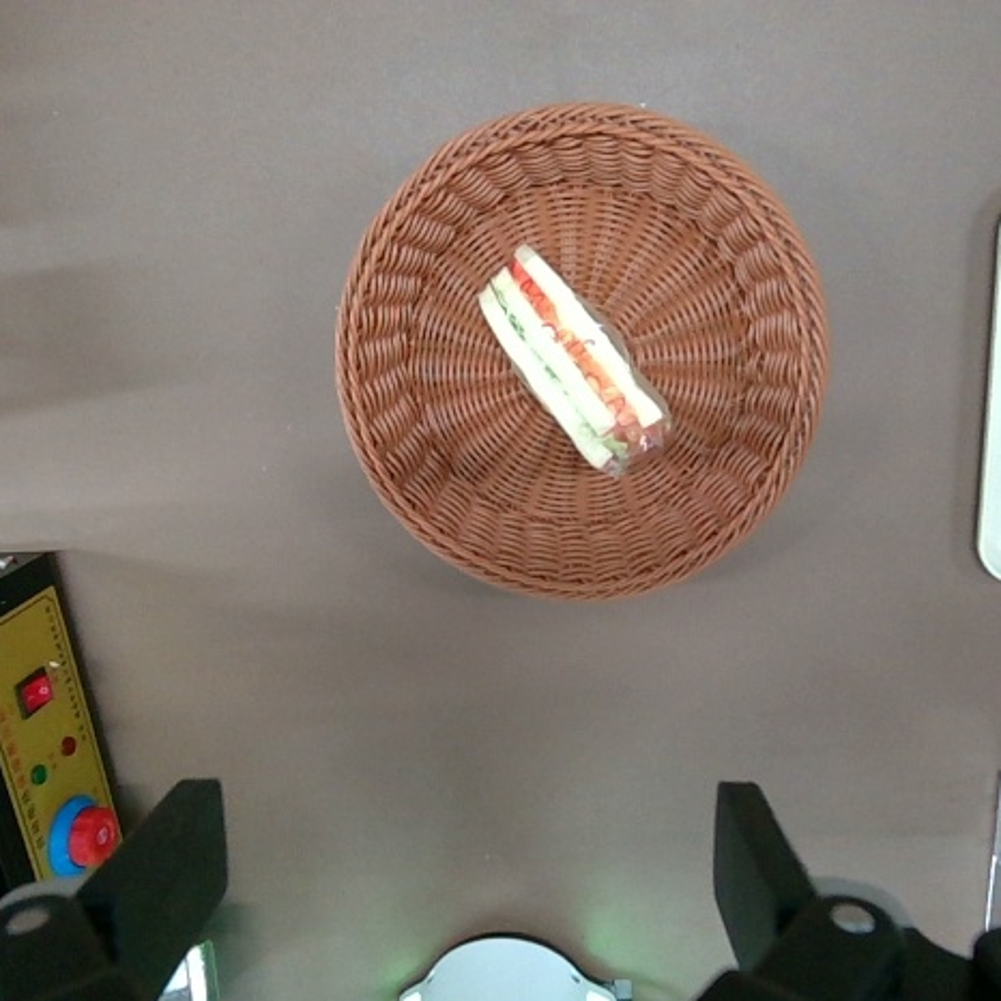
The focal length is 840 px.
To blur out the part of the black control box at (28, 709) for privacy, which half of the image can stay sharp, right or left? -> right
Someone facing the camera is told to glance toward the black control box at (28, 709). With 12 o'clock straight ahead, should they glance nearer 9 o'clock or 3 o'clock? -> 3 o'clock
